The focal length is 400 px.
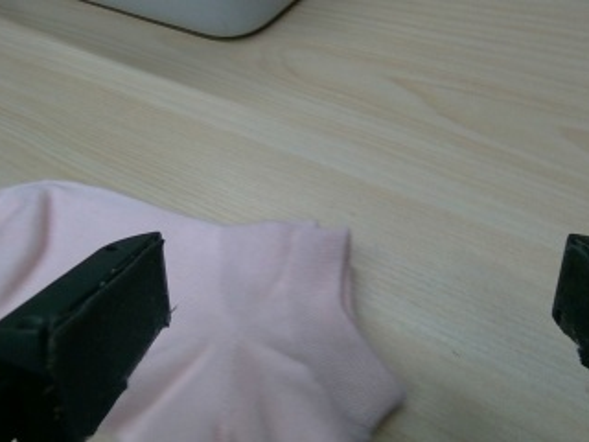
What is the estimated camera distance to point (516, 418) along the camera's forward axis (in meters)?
0.116

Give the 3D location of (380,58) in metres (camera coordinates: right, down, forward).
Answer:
(0.049, -0.093, 0.224)

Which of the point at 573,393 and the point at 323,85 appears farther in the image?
the point at 323,85

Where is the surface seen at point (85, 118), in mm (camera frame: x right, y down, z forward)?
(-115, -57, 230)

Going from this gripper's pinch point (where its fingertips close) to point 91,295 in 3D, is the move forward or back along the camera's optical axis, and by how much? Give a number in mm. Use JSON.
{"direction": "back", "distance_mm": 44}

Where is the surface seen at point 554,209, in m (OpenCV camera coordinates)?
(0.106, -0.005, 0.154)

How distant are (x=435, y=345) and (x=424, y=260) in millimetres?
33

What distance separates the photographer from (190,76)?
239mm

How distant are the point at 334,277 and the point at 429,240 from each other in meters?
0.041

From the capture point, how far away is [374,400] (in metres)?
0.124

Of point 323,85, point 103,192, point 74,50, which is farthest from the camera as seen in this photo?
point 74,50

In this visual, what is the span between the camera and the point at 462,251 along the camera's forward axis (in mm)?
150

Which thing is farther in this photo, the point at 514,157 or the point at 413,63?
the point at 413,63

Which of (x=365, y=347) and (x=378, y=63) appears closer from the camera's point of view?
(x=365, y=347)

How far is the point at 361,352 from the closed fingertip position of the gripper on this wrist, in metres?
0.044

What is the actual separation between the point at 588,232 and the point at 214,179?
15.8 centimetres

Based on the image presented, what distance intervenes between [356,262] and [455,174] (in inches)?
2.42

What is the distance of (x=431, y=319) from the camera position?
137 mm

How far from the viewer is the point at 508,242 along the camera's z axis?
0.488ft

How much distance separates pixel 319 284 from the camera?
150 millimetres

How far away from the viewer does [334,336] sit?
13.8 cm

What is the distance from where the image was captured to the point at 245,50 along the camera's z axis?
245mm

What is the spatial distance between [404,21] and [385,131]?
98 millimetres

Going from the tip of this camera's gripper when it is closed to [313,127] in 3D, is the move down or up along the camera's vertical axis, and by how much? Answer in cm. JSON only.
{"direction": "up", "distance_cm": 5.3}

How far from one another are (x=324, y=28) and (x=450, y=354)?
0.205 metres

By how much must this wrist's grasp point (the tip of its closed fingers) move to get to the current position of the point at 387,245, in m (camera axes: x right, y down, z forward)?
(0.019, 0.003, 0.045)

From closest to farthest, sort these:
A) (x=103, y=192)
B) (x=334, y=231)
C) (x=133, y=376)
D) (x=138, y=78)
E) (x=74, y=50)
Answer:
(x=133, y=376) < (x=334, y=231) < (x=103, y=192) < (x=138, y=78) < (x=74, y=50)
